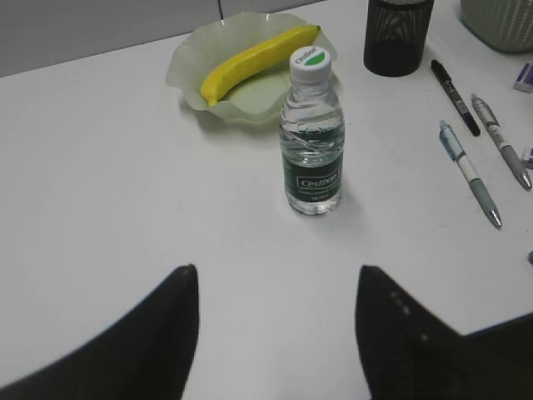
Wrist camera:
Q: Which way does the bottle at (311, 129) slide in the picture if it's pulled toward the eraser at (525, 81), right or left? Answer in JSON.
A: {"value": "right"}
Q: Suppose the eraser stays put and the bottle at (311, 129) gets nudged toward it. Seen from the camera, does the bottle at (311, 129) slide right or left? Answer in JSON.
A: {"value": "right"}
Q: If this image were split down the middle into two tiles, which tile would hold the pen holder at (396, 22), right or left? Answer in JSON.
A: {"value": "right"}
